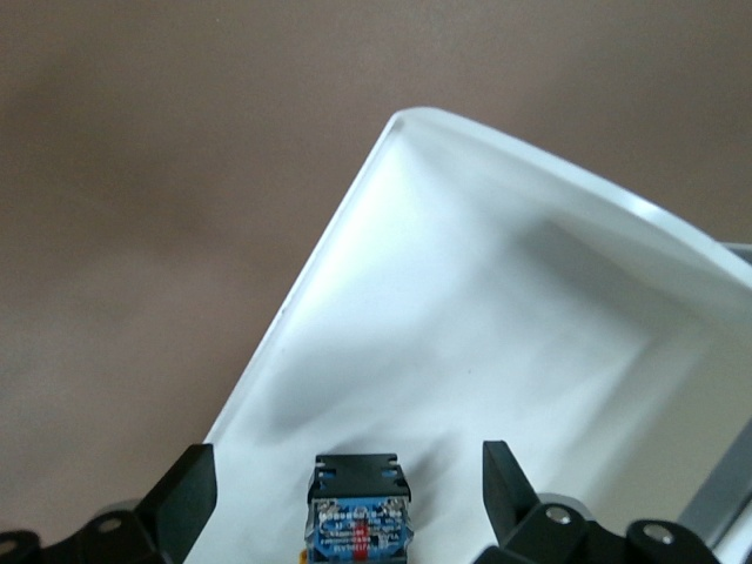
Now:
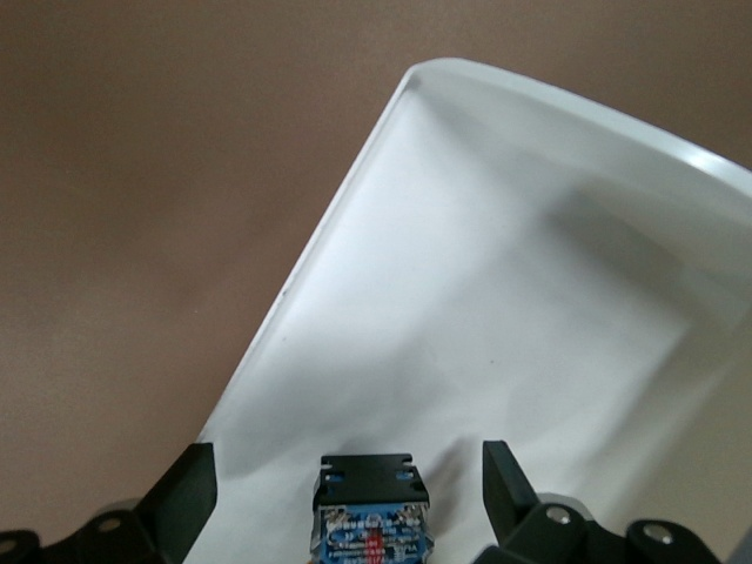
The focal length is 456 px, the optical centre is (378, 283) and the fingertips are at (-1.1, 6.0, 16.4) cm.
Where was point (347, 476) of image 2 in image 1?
[338, 473]
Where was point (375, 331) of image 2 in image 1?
[365, 344]
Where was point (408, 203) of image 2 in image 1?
[394, 230]
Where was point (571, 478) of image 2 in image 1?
[545, 474]
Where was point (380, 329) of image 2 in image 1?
[369, 342]
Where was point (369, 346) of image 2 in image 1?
[359, 357]
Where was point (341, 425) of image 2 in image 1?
[334, 428]
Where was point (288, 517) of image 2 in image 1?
[285, 508]
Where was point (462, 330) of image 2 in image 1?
[443, 343]
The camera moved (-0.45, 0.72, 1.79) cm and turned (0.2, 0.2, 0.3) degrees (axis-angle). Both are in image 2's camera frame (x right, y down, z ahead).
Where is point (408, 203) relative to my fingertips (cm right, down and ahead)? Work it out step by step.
Same point in image 1: (394, 230)
Lens distortion: small
Corrected for the turn = (394, 230) rotated by (-0.2, -0.2, -0.3) degrees = (392, 232)
Parallax in y = 232 - 203 = 29 px
Pixels from centre = 232 - 283 = -51 px
Depth = (focal length * move down - pixels from centre * move ahead) / parallax = (456 * 0.72 - (-51) * 1.79) / 29 = (328.32 - (-91.29)) / 29 = 419.61 / 29 = 14.5 cm
Right of the camera = (x - centre x) * depth / focal length = (408 - 378) * 14.5 / 456 = 1.0 cm
Down from the camera = (y - centre y) * depth / focal length = (203 - 283) * 14.5 / 456 = -2.5 cm
From the fingertips = (right, down, depth) - fingertips = (1.0, -2.5, 14.5) - (-1.1, 6.0, 16.4) = (2.1, -8.5, -1.9) cm
Between the fingers? no
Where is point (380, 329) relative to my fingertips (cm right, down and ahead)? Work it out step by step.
Same point in image 1: (369, 342)
Lens distortion: small
Corrected for the turn = (369, 342) rotated by (-0.2, -0.2, -0.3) degrees = (368, 344)
Parallax in y = 344 - 329 = 15 px
Pixels from centre = 344 - 283 = 61 px
Depth = (focal length * move down - pixels from centre * move ahead) / parallax = (456 * 0.72 - 61 * 1.79) / 15 = (328.32 - 109.19) / 15 = 219.13 / 15 = 14.6 cm
Right of the camera = (x - centre x) * depth / focal length = (380 - 378) * 14.6 / 456 = 0.1 cm
Down from the camera = (y - centre y) * depth / focal length = (329 - 283) * 14.6 / 456 = 1.5 cm
From the fingertips = (right, down, depth) - fingertips = (0.1, 1.5, 14.6) - (-1.1, 6.0, 16.4) = (1.2, -4.5, -1.8) cm
Between the fingers? no
